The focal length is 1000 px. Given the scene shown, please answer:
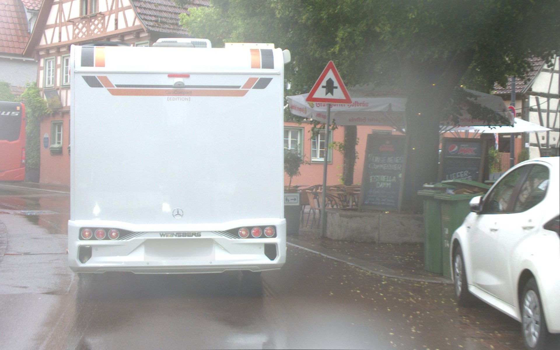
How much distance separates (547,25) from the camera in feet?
48.8

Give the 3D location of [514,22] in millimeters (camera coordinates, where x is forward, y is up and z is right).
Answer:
(14282, 2122, 3379)

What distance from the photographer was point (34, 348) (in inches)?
312

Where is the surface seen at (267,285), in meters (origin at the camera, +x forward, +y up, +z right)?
(11.31, -1.28, -0.12)

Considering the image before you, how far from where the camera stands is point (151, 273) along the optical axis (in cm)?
992

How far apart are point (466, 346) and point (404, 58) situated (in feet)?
36.7

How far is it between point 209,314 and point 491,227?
2.92 m

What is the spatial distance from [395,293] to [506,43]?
5.38m

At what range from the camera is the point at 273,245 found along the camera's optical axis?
10.1 metres

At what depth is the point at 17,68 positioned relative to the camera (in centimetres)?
4756

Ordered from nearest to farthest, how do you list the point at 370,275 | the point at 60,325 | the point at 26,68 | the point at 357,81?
the point at 60,325
the point at 370,275
the point at 357,81
the point at 26,68

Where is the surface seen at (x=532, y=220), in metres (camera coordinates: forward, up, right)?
(7.78, -0.38, 1.98)

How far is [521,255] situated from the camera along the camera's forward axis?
7857 millimetres

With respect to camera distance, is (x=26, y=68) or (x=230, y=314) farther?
(x=26, y=68)

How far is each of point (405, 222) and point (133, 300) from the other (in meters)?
7.32

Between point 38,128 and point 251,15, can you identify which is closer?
point 251,15

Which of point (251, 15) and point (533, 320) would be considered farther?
point (251, 15)

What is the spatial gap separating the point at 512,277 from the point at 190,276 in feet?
11.1

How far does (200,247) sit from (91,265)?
42.8 inches

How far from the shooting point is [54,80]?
39796 millimetres

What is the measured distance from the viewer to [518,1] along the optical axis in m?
12.9

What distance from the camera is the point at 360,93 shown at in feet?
55.8

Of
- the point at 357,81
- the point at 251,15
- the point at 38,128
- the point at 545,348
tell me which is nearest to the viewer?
the point at 545,348
